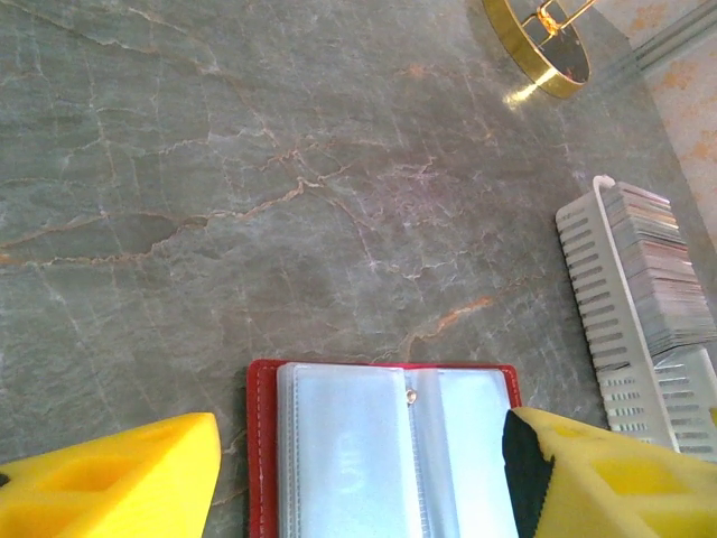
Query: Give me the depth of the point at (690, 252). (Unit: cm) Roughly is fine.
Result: The point at (690, 252) sits about 54 cm away.
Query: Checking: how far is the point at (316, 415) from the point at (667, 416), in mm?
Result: approx 229 mm
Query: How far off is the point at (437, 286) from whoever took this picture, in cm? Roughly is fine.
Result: About 25 cm.
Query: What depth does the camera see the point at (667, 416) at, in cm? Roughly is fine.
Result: 26 cm or so.
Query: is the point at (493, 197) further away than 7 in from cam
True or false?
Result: True
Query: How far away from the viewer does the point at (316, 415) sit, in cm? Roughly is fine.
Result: Looks like 16 cm.
